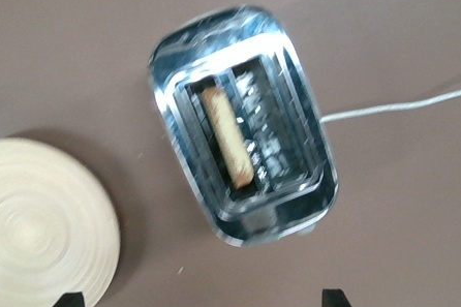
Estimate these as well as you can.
the bread depth (from camera): 41.4 cm
hand lateral shift for the toaster: right: 8.9 cm
end effector aim correction toward the bread: right: 1.1 cm, up: 4.8 cm
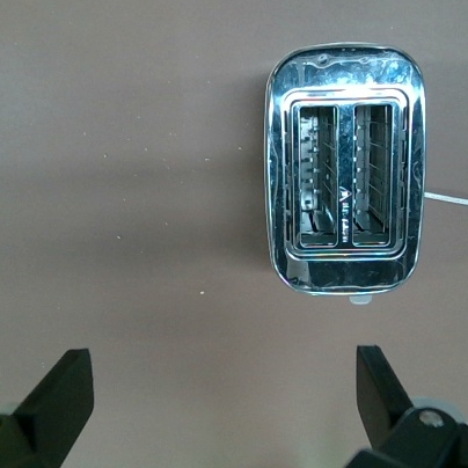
the toaster depth (from camera): 44.3 cm
hand lateral shift for the toaster: right: 10.3 cm
